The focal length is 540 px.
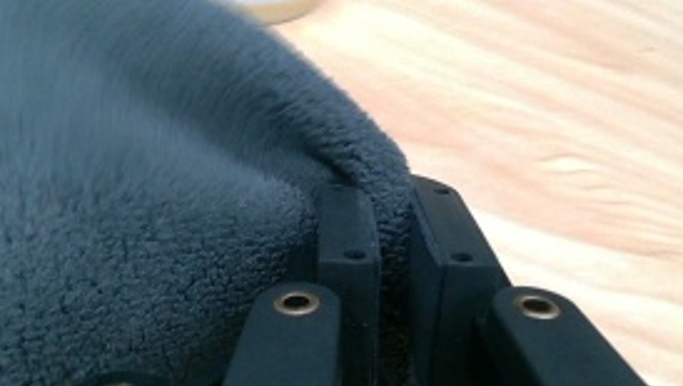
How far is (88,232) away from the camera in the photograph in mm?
92

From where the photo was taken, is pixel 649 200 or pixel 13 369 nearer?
pixel 13 369

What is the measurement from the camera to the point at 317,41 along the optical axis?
8.57 inches

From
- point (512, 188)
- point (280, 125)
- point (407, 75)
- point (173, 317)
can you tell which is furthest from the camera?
point (407, 75)

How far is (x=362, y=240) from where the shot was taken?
0.082 meters

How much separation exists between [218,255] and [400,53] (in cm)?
15.1

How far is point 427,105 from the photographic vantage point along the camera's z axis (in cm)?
20.4

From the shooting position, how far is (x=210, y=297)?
0.092 m

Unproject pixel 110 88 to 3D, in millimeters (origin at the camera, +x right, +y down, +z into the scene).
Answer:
(-47, -21, 111)

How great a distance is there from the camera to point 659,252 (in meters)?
0.178

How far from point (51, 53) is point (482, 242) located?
9.6 centimetres

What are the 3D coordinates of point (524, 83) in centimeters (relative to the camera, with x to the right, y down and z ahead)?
(7.5, -4.5, 22.2)

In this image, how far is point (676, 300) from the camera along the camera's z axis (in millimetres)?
167

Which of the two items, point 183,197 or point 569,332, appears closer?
point 569,332

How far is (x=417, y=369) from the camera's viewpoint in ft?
0.272

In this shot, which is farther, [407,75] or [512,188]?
[407,75]

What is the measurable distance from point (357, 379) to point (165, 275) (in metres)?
0.037

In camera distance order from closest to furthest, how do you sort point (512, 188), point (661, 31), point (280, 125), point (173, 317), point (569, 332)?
1. point (569, 332)
2. point (173, 317)
3. point (280, 125)
4. point (512, 188)
5. point (661, 31)

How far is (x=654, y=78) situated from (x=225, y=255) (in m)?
0.224

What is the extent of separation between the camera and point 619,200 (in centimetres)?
19.0

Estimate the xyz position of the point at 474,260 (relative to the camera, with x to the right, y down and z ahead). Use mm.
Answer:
(19, 10, 77)

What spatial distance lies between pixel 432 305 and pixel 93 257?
0.056 m

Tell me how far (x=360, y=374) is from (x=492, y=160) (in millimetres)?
131
